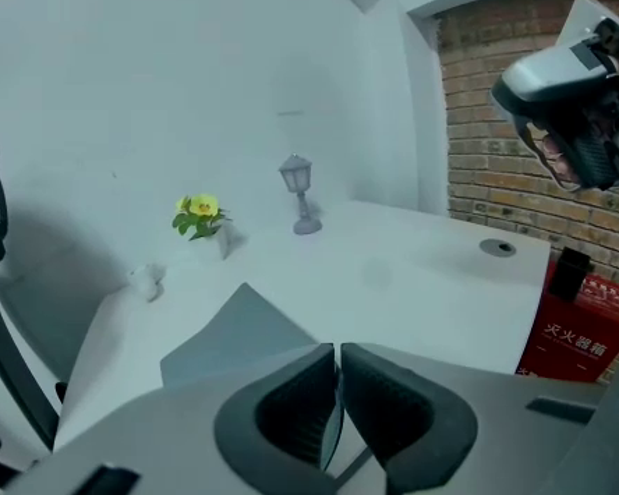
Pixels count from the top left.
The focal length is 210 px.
Depth of the brick wall located at [478, 138] from the viewer in inches? Just the number.
21.7

What's the z-distance of the spot at pixel [400, 85] from the camera in inches? Just the number.
21.5

Is the spot at pixel [151, 190] less than 30 inches out from the lens?
yes

Which has the larger depth value, the spot at pixel [204, 122] or the spot at pixel [457, 247]?
spot at pixel [204, 122]

What is the distance between the camera and the spot at pixel [345, 108] in inches? Just the number.
23.5

Range to the spot at pixel [490, 216] in inches? Just the number.
24.5

